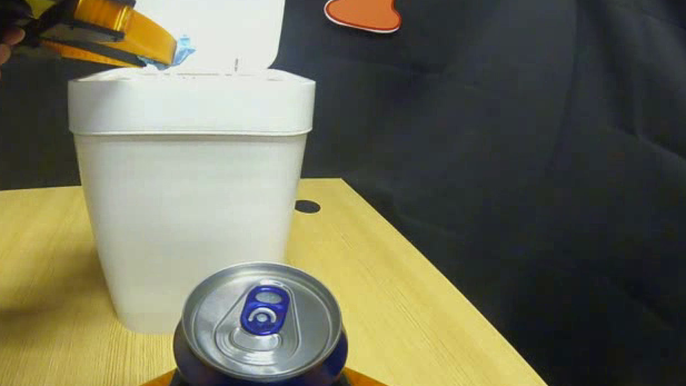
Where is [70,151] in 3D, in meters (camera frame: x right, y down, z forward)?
(-0.471, -0.098, 0.493)

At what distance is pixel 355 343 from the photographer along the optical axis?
0.36 metres

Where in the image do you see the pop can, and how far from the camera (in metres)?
(260,354), 0.095 metres

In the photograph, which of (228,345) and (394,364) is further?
(394,364)

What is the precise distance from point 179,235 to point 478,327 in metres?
0.39

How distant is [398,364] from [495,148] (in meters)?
0.59

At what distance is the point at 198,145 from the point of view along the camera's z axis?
0.23 m

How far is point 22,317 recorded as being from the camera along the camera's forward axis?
246 millimetres

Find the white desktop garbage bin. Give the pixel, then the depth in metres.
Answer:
[190, 204], 0.249 metres

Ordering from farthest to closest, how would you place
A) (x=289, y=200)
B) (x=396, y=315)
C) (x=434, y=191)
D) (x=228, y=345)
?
1. (x=434, y=191)
2. (x=396, y=315)
3. (x=289, y=200)
4. (x=228, y=345)

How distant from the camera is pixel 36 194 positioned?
0.48 m

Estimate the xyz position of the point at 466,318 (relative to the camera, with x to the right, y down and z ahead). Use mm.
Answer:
(176, 182, 436)

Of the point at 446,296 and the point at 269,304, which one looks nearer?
the point at 269,304

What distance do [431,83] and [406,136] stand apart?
14.5 centimetres

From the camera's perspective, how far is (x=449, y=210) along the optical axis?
2.739ft

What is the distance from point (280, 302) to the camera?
0.11m

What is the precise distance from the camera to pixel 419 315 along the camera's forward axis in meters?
0.43

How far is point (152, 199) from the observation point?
236 mm

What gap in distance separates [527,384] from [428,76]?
2.093ft
